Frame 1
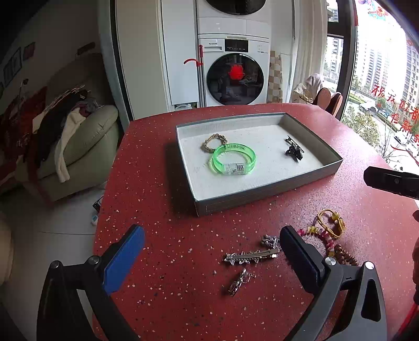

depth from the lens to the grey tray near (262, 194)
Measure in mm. 215 mm
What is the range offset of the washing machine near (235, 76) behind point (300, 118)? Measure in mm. 679 mm
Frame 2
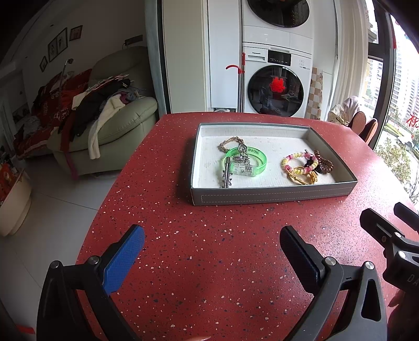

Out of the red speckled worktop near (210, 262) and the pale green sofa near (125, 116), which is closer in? the red speckled worktop
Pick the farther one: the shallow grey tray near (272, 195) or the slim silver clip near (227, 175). the slim silver clip
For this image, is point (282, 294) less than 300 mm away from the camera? yes
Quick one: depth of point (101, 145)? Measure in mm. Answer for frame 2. 855 mm
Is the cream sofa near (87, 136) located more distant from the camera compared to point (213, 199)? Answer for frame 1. yes
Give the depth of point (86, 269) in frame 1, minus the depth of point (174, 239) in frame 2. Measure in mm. -137 mm
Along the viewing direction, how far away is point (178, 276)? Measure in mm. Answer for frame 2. 154 mm
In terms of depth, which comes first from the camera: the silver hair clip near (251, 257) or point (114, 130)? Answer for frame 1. the silver hair clip near (251, 257)
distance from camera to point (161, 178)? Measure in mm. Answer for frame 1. 269 mm
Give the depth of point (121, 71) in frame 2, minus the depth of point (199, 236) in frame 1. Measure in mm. 876 mm
